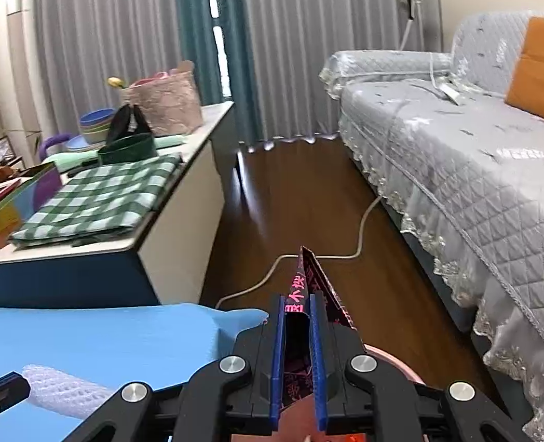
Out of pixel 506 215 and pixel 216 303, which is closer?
pixel 506 215

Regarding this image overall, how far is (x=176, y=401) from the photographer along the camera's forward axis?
0.07m

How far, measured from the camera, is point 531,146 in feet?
1.60

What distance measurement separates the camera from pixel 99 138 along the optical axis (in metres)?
0.83

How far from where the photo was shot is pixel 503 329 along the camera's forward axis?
377 millimetres

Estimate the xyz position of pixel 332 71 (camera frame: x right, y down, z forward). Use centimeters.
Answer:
(30.9, -78.5, 152.6)

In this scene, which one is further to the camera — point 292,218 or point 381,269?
point 292,218

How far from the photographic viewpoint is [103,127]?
825mm

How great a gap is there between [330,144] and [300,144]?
204 mm

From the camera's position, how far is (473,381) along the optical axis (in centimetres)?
50.4

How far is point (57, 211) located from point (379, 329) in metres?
0.71

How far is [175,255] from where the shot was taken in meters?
0.52

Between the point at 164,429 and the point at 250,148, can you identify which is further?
the point at 250,148

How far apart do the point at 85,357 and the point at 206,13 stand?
207.0cm

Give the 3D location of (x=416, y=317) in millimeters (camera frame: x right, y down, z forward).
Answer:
(349, 234, 695)

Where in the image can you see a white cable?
(345,257)

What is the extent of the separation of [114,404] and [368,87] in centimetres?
146.8

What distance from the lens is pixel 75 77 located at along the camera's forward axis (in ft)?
6.15
